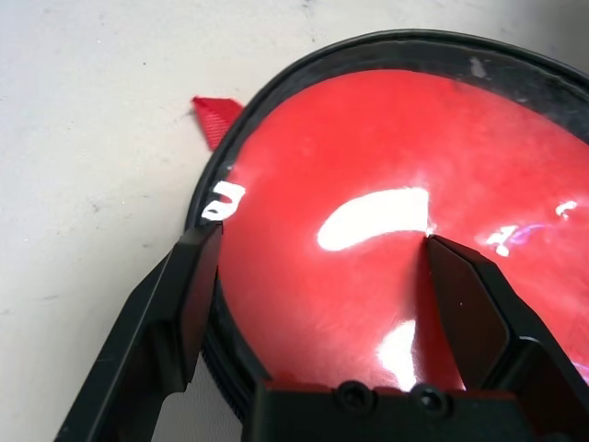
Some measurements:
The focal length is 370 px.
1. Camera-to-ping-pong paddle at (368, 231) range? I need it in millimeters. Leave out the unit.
134
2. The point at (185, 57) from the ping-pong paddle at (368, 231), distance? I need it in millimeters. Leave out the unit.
135
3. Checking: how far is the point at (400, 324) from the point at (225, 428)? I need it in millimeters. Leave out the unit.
71
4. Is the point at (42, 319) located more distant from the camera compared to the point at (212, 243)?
Yes.
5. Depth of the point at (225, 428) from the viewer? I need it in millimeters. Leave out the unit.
127
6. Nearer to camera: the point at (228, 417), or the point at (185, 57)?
point at (228, 417)
